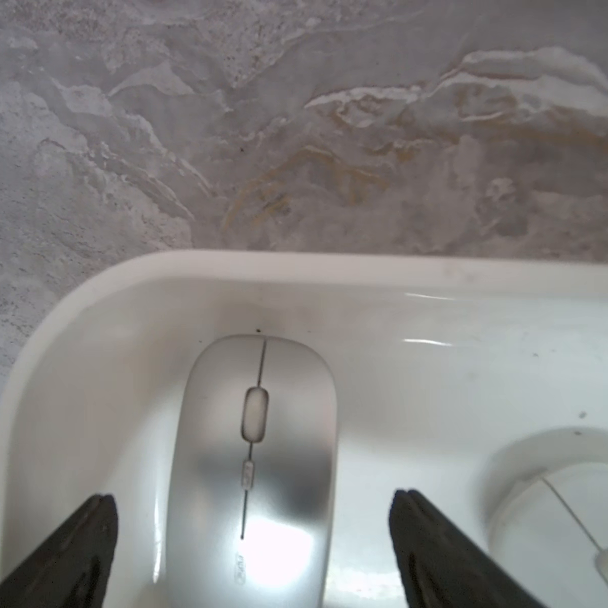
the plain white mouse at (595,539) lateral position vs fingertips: right 9.9 cm
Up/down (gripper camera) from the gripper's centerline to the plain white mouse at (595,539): down
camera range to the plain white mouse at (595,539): 9.8 cm
